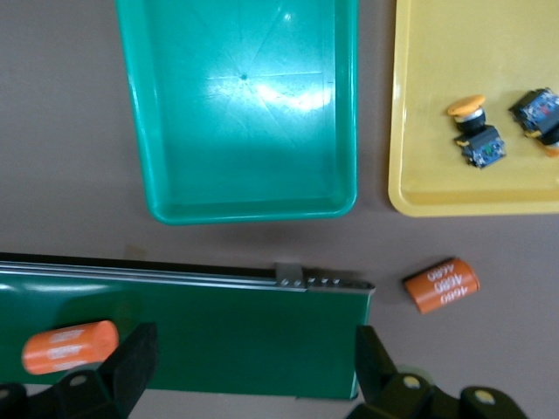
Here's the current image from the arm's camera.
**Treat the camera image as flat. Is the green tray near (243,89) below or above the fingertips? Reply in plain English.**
The green tray near (243,89) appears above the fingertips in the camera image.

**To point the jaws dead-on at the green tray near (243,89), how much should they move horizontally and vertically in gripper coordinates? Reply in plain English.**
To line the gripper up with the green tray near (243,89) in its own frame, it should move 1.2 inches to the left and 6.8 inches up.

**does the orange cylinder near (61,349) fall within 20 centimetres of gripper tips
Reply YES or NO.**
NO.

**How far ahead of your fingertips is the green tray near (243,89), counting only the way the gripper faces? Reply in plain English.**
The forward distance from the fingertips along the tool axis to the green tray near (243,89) is 9.9 inches.

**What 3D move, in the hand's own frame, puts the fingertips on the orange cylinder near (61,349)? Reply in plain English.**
The TCP reaches the orange cylinder near (61,349) after a tool-frame translation of 9.2 inches to the left, 4.7 inches down and 7.9 inches forward.

